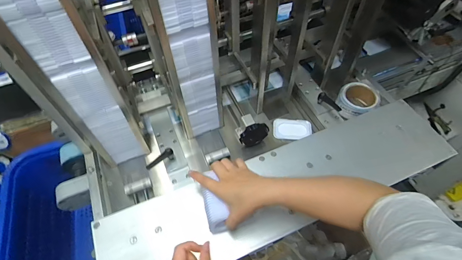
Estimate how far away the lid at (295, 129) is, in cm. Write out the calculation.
Endpoints: (273, 128), (312, 131)
Real size ≈ 10.4 cm
Size in the image = √((312 - 273)² + (131 - 128)²) = 39 px
Focal length ≈ 280 px
Depth = focal length · real size / size in the image = 280 · 10.4 / 39 = 74.7 cm
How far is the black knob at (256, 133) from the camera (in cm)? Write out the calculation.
Endpoints: (264, 123), (243, 144)
Real size ≈ 7.4 cm
Size in the image = √((264 - 243)² + (144 - 123)²) = 30 px
Depth = focal length · real size / size in the image = 280 · 7.4 / 30 = 69.1 cm
